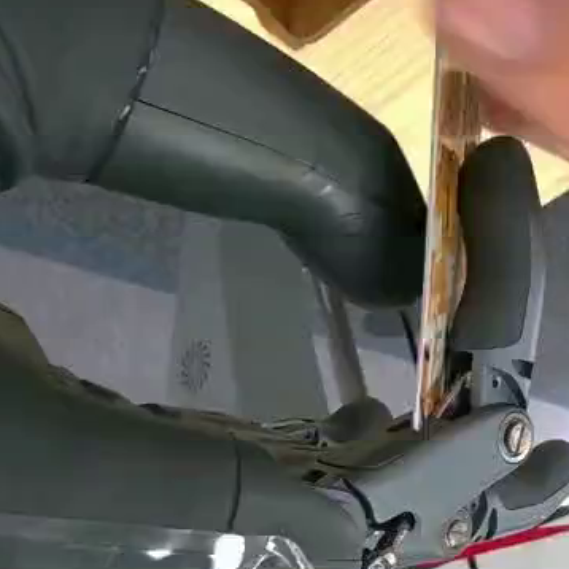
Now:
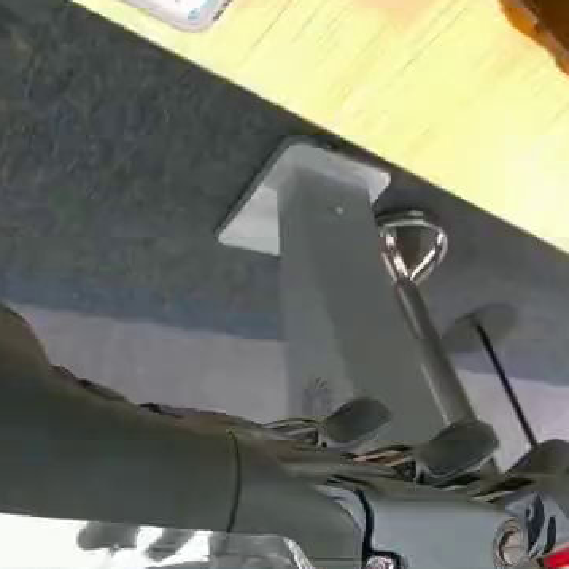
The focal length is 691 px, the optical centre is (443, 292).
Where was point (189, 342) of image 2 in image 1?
[93, 286]
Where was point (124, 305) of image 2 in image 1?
[23, 238]
